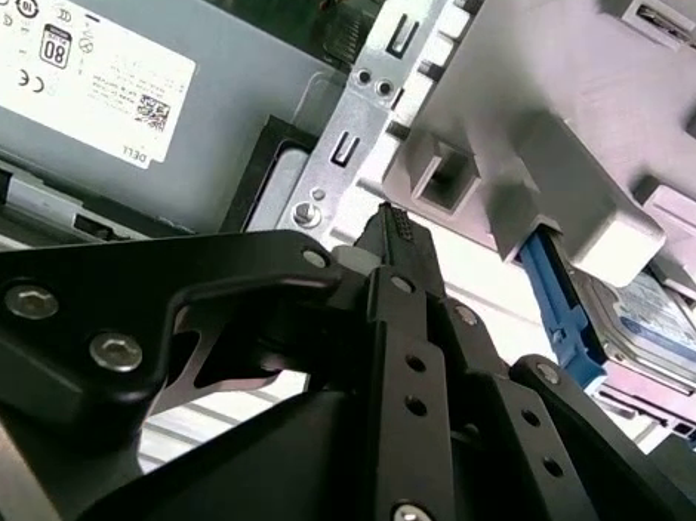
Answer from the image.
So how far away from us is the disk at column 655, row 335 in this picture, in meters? Looks like 0.278 m.
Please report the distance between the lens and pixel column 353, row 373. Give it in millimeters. 101 mm from the camera.
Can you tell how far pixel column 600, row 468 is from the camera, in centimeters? It's roughly 9.8 cm from the lens.
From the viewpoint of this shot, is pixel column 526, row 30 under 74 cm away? yes
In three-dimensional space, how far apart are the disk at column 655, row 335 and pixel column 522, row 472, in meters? Estimated: 0.235 m.
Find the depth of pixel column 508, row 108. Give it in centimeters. 34.0 cm, roughly.
